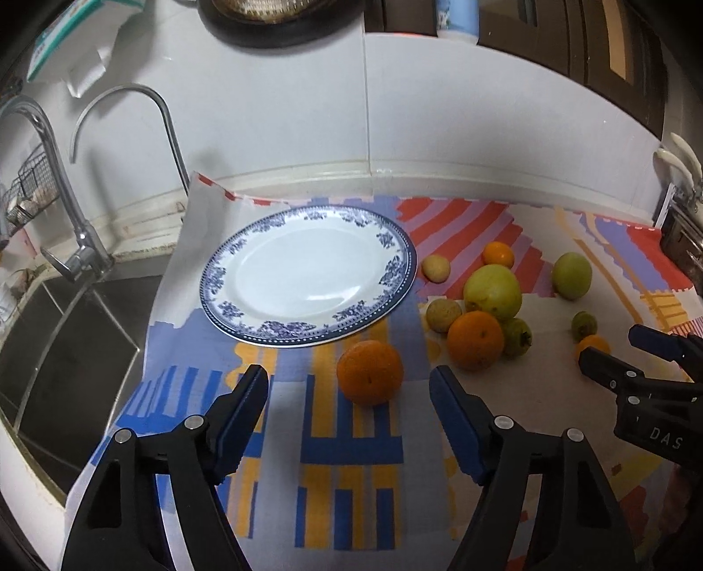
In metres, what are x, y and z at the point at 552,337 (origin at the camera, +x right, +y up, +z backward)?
(0.179, -0.035, -0.186)

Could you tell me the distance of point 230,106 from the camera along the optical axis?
26.9 centimetres

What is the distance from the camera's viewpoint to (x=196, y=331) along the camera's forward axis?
21.5cm

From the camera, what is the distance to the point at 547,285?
0.23 m

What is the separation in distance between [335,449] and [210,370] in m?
0.11

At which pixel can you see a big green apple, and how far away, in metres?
(492, 286), 0.179 metres

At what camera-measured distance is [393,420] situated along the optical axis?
0.16 m

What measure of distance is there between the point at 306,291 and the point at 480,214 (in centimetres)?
26.4

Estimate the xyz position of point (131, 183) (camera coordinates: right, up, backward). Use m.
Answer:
(-0.383, 0.204, -0.329)

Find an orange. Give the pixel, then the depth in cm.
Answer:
(476, 341), 15.7 cm

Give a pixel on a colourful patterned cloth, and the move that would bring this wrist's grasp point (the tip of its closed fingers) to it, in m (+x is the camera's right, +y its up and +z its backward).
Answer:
(352,461), offset (0.002, -0.061, -0.008)

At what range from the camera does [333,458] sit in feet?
0.46

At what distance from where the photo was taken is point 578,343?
17.5cm

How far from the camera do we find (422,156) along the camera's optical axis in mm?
325

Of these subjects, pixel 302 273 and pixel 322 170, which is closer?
pixel 302 273

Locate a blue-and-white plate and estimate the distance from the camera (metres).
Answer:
[308, 281], 0.250 metres

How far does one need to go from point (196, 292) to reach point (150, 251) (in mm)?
205

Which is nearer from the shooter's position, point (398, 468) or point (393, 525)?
point (393, 525)

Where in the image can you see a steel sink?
(66, 352)

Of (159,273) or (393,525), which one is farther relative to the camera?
(159,273)

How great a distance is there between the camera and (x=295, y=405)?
167 mm

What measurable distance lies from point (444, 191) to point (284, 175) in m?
0.23

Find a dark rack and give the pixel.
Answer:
[686, 237]
